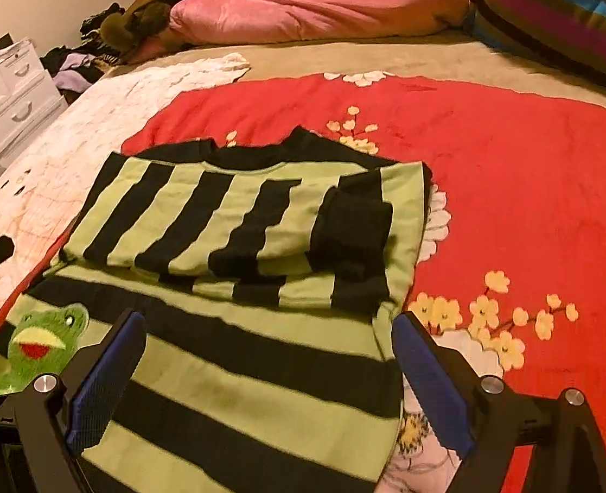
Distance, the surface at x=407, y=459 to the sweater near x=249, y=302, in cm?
about 17.3 cm
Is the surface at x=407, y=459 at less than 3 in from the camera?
no
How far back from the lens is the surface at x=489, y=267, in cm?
about 25.4 cm
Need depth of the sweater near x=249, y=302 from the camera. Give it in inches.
about 10.6 in
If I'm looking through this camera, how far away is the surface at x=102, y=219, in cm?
about 34.3 cm
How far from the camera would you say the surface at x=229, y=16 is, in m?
about 0.745 m
